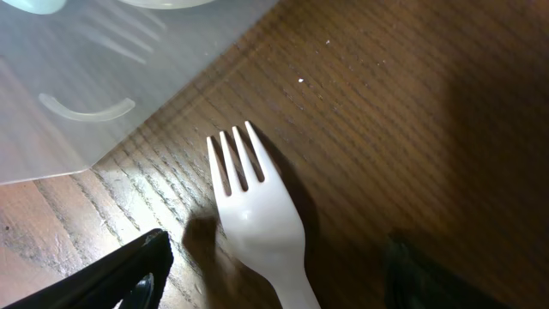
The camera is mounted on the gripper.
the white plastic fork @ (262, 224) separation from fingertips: 1 cm
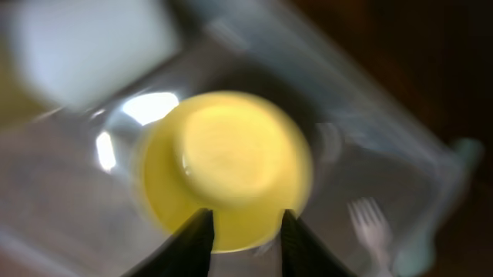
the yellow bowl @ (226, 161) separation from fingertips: 12 cm
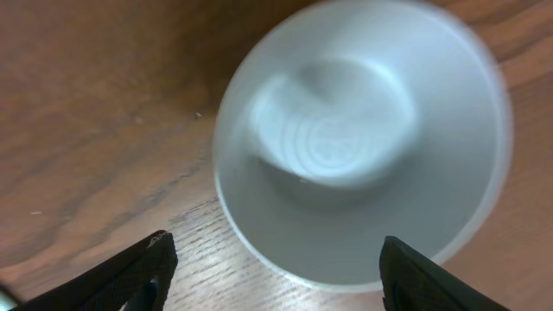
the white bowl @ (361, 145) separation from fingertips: 9 cm
